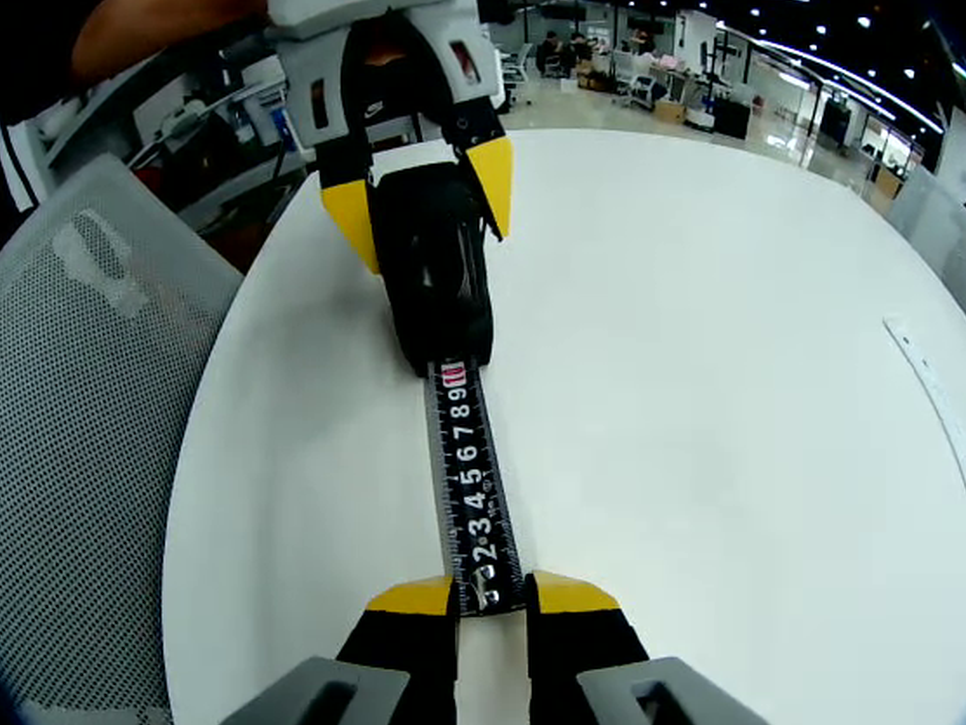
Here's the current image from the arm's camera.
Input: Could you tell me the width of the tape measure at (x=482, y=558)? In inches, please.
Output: 1.0
